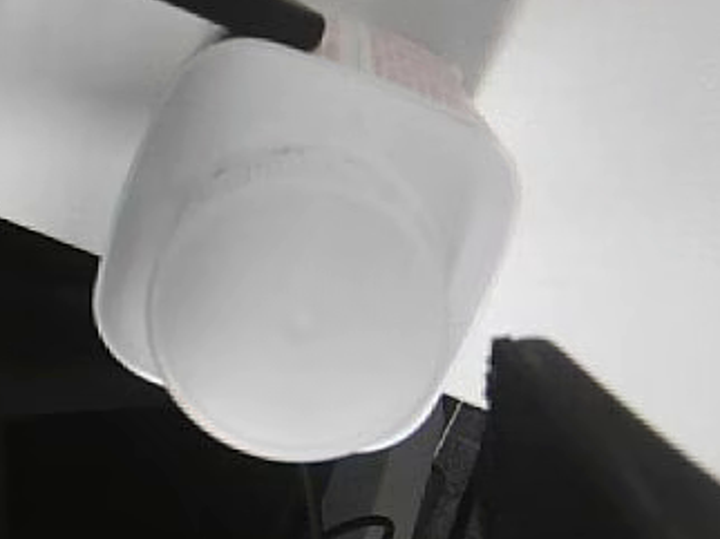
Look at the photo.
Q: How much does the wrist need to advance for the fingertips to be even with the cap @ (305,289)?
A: 2.3 cm more.
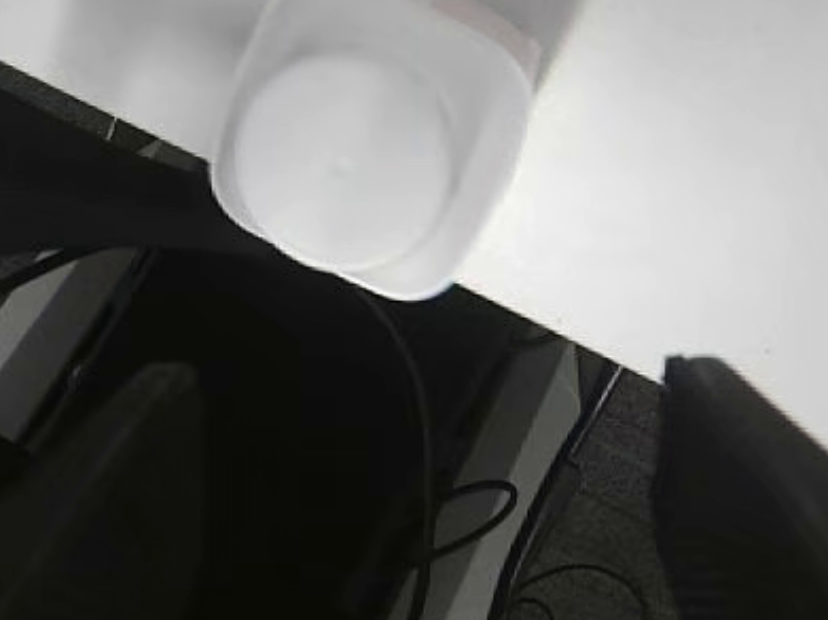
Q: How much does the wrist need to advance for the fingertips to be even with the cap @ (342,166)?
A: 7.3 cm more.
